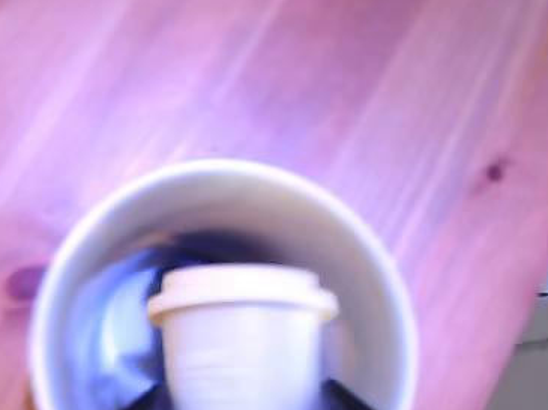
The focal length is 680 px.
Which sits closer to the camera, the capsule @ (240, 391) or pixel (143, 41), in this frame? Answer in a sentence.
In this photo, of the capsule @ (240, 391) and pixel (143, 41), the one closer to the camera is the capsule @ (240, 391).

am i right that pixel (346, 57) is further from camera than pixel (350, 274)
Yes or no?
yes

Does pixel (212, 132) fall at a range of less than 38 centimetres from the camera? Yes or no?
yes

What depth would a depth sensor at the camera report for pixel (521, 326)? [centimeters] Tell me briefly.
The camera sees pixel (521, 326) at a depth of 24.5 centimetres.

Given pixel (51, 110) and pixel (146, 208), return the one farther from the camera. Answer in a sentence.
Comparing how far pixel (51, 110) and pixel (146, 208) are from the camera, the farther is pixel (51, 110).

Checking: how far is pixel (143, 41) from the capsule @ (240, 391)? [centimeters] Answer in a sentence.
Measured in 3D, the distance from pixel (143, 41) to the capsule @ (240, 391) is 15.7 centimetres.

how far is it pixel (51, 110) to pixel (146, 208)
[centimeters] Tell me briefly.
From pixel (51, 110) to pixel (146, 208) it is 8.6 centimetres.

